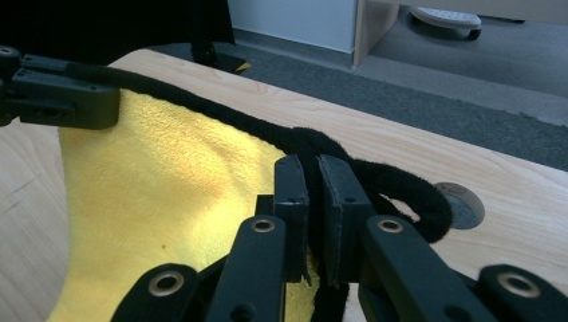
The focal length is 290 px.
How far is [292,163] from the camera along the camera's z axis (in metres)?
0.09

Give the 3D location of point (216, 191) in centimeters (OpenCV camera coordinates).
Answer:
(-3.5, 1.6, 15.2)

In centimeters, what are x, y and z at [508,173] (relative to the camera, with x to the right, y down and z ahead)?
(21.4, 1.2, 27.4)

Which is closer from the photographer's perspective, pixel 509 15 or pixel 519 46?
pixel 509 15

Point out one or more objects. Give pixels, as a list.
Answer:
- round grey cable port (462, 204)

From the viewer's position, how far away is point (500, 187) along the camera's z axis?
0.870 feet

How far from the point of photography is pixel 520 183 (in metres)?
0.27

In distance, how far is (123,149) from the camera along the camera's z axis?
6.18 inches

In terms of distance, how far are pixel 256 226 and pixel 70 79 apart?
0.13 metres

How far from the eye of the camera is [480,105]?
1.19m

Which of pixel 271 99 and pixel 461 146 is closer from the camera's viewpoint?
pixel 461 146

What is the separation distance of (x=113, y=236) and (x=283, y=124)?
0.22m

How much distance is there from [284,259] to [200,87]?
40.1 centimetres

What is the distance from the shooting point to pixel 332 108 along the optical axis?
36.3cm

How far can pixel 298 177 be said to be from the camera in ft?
0.28

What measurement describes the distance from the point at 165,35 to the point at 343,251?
5.422ft

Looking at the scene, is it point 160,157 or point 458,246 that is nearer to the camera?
point 160,157

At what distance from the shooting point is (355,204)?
0.07m
